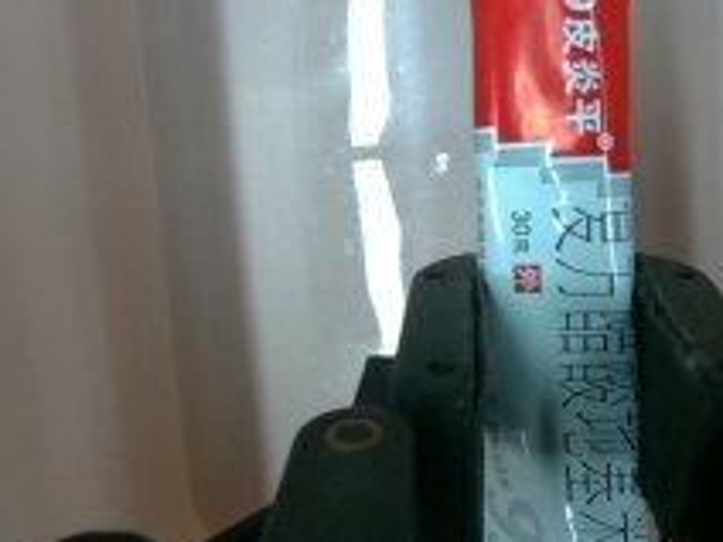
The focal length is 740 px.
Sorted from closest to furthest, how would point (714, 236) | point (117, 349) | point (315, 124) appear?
point (714, 236)
point (315, 124)
point (117, 349)

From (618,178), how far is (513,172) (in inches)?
0.53

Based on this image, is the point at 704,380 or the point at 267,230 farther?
the point at 267,230

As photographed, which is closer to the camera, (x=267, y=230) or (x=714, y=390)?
(x=714, y=390)

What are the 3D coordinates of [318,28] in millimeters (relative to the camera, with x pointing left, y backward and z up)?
(9, -183, 59)

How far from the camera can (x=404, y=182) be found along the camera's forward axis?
183mm

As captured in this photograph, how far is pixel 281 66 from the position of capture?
18.6 cm

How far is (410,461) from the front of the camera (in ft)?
0.217

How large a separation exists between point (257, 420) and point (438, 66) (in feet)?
0.335

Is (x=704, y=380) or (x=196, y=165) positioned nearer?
(x=704, y=380)

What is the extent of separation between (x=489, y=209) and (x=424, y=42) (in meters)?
0.093

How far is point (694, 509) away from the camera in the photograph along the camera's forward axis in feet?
0.235

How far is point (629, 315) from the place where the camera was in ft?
0.299

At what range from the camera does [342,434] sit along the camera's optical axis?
7.3 centimetres

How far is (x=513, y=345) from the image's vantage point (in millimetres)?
95

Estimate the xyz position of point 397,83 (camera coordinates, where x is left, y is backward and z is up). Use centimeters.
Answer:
(-0.9, -18.0, 4.5)

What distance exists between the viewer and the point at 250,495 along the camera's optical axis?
0.204 meters

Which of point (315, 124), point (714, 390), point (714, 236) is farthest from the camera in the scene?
point (315, 124)

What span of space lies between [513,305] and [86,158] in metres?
0.143

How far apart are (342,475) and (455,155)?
4.91 inches

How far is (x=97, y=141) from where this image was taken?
0.201 meters

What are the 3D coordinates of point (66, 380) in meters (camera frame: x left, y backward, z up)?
(0.077, -0.214, -0.029)

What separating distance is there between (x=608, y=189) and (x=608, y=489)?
0.125 feet
